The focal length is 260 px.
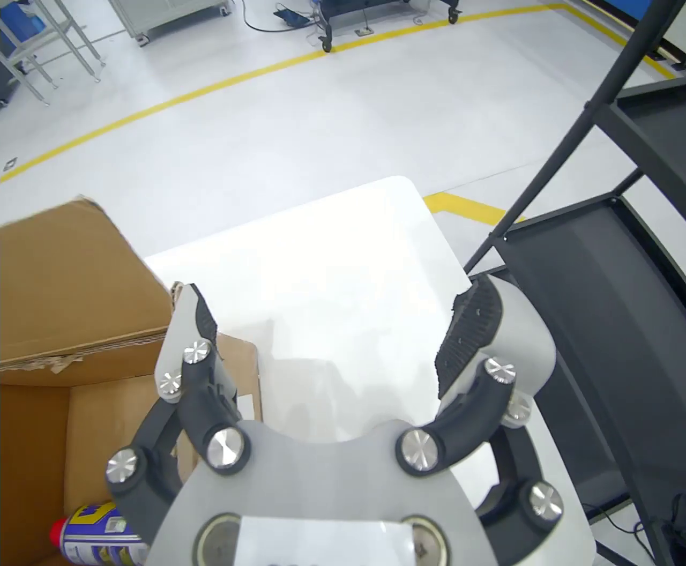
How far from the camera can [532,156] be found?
1156 millimetres

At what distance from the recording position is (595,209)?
0.596 meters

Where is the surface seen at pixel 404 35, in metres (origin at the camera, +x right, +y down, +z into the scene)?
(0.537, -1.689, 1.711)

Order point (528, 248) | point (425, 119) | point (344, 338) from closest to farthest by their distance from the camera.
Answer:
point (344, 338) → point (528, 248) → point (425, 119)

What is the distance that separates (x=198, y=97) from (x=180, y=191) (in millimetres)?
832

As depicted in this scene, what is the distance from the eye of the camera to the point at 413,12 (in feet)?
6.028

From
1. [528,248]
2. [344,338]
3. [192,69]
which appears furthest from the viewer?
[192,69]

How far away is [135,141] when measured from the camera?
1.617 meters

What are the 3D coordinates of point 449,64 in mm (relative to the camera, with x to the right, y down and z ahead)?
(763, -1323, 1525)

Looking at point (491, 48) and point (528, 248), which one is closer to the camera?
point (528, 248)

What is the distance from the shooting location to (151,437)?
0.074m

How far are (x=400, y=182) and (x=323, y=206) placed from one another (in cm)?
14.2

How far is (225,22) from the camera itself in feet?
7.039

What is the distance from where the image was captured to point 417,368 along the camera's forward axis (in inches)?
13.23

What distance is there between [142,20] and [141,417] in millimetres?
3206

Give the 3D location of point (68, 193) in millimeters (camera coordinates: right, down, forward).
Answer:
(-1630, -493, 1513)

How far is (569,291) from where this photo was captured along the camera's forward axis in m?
0.536

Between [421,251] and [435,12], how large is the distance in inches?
99.03

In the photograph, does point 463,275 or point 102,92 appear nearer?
point 463,275

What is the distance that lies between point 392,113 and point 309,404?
5.123 feet

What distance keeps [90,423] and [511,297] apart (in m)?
0.524

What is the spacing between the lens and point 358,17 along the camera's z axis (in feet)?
6.062
